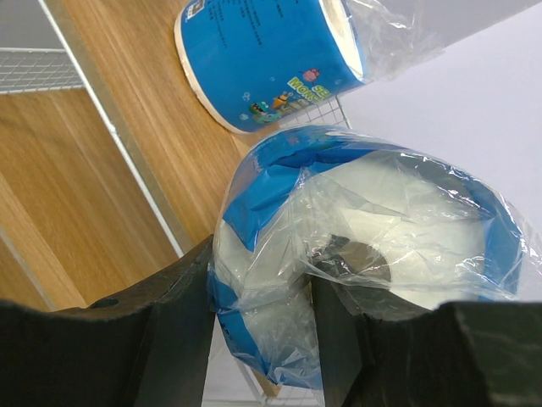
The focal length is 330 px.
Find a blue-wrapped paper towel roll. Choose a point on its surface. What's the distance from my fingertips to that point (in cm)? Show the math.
Where the fingertips would meet: at (265, 243), depth ~ 14.9 cm
Blue-wrapped paper towel roll: at (315, 186), depth ~ 11.3 cm
Forward = object depth - fingertip depth = 11.3 - 14.9 = -3.6 cm
Right of the fingertips ~ 1.8 cm
Down from the fingertips ~ -2.3 cm
Total distance = sqrt(forward**2 + right**2 + down**2) = sqrt((-3.6)**2 + 1.8**2 + (-2.3)**2) = 4.6 cm
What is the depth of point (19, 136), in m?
0.291
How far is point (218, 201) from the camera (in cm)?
22.9
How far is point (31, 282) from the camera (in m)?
0.265
